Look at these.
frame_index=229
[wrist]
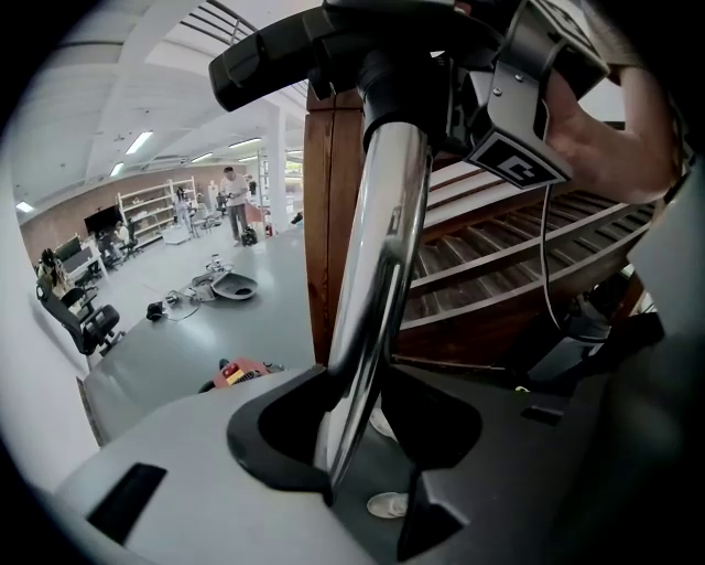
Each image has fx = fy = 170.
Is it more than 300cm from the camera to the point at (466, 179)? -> no
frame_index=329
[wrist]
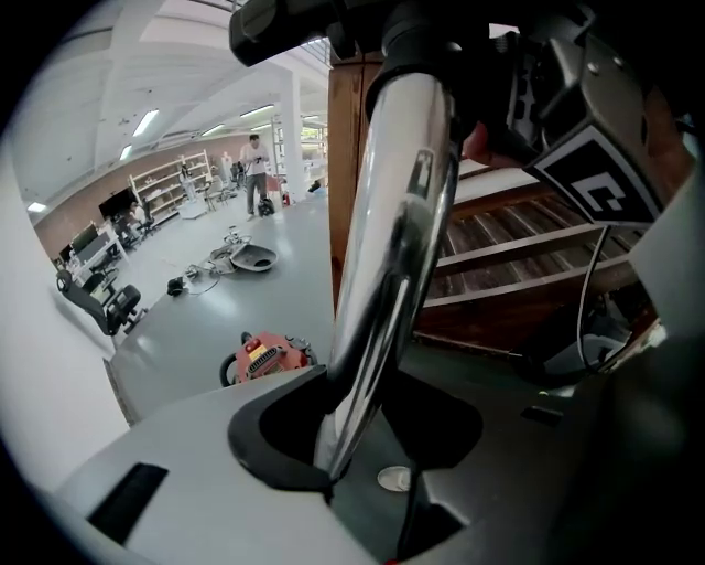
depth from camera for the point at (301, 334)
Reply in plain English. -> The distance between the lens and the point at (301, 334) is 100.3cm.
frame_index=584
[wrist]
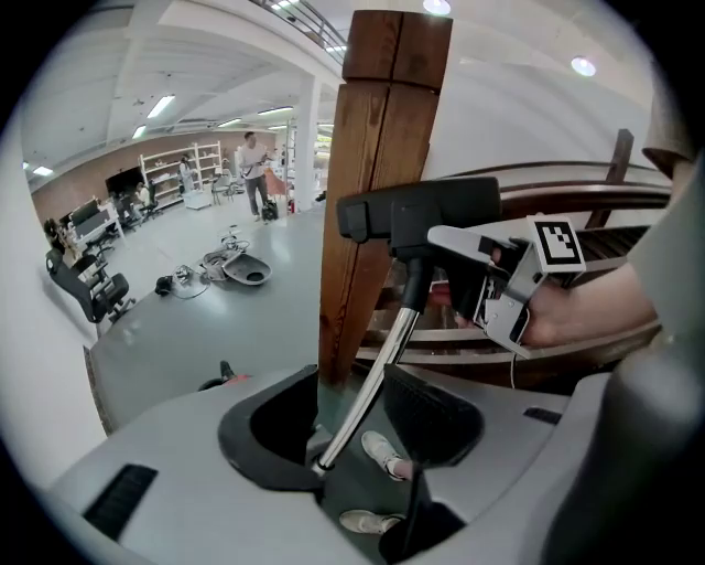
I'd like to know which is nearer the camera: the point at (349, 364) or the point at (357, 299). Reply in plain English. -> In the comparison between the point at (349, 364) and the point at (357, 299), the closer to the camera is the point at (357, 299).
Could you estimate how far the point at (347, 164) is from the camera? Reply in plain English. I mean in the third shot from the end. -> The distance from the camera to the point at (347, 164) is 37.9cm.
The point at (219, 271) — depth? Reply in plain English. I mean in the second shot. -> The point at (219, 271) has a depth from the camera of 138.8cm.
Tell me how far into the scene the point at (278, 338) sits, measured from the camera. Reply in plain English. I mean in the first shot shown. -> The camera is separated from the point at (278, 338) by 107.8cm.
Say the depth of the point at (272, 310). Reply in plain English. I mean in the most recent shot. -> From the lens, the point at (272, 310) is about 118.9cm away.
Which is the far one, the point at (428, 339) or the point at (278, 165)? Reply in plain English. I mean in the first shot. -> Of the pair the point at (428, 339) and the point at (278, 165), the one farther out is the point at (278, 165).
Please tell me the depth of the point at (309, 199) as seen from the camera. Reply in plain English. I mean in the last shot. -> The distance from the camera to the point at (309, 199) is 285.6cm.
